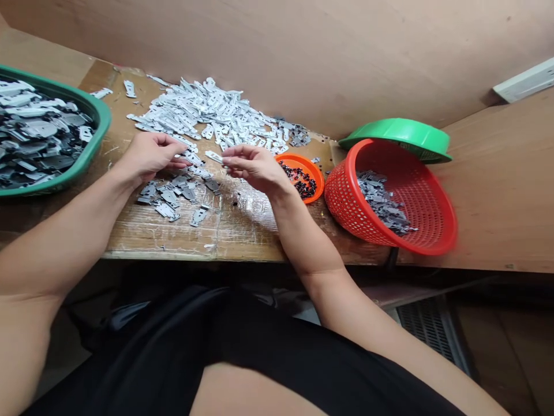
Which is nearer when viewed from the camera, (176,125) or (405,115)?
(176,125)

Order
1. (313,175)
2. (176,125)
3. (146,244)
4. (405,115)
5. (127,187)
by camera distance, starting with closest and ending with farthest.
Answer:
(127,187) → (146,244) → (176,125) → (313,175) → (405,115)

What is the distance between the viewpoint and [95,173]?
0.29 metres

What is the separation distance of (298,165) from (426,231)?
464 mm

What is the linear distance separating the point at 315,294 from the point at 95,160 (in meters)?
0.53

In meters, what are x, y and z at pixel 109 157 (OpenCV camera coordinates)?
(-0.325, -0.131, 0.309)

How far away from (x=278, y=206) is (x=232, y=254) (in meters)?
0.16

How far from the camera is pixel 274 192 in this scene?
35.0 centimetres

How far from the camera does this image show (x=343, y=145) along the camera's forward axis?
70.3 centimetres

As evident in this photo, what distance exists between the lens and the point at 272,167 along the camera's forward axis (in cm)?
33.1

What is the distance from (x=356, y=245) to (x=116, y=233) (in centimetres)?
59.3

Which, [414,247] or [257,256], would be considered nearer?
[257,256]

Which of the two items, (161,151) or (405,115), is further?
(405,115)

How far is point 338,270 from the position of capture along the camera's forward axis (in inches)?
14.73

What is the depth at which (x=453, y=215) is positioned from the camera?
638mm

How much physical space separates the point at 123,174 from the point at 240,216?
244 millimetres

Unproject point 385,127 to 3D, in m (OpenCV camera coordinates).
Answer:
(0.282, -0.282, 0.558)

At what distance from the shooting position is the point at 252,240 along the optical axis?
408mm

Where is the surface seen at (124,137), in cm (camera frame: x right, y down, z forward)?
(-31.6, -19.4, 33.7)

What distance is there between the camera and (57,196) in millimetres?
245

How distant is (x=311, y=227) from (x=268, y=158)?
0.19 meters

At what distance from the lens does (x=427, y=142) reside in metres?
0.55

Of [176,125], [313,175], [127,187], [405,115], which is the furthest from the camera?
[405,115]
